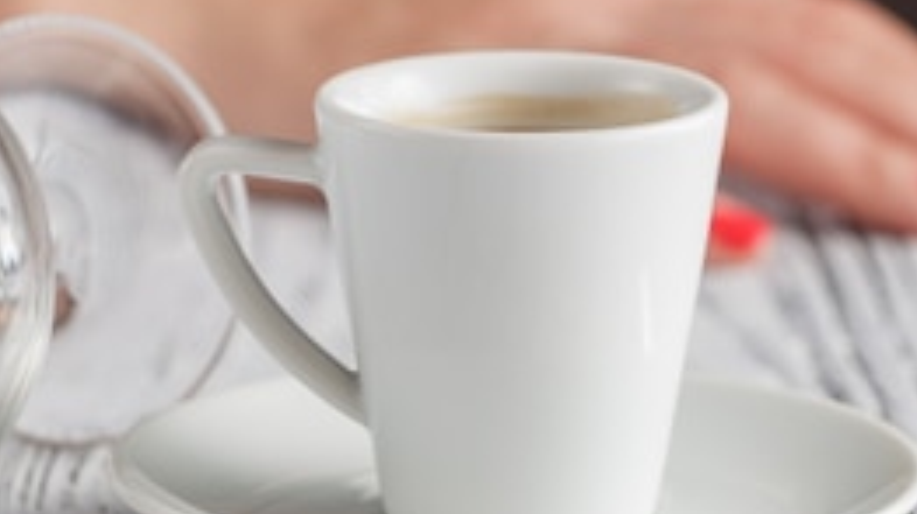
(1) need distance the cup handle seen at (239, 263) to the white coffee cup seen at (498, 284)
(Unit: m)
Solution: Around 0.060m, point to point.
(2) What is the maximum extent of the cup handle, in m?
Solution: I'd put the cup handle at 0.049m.
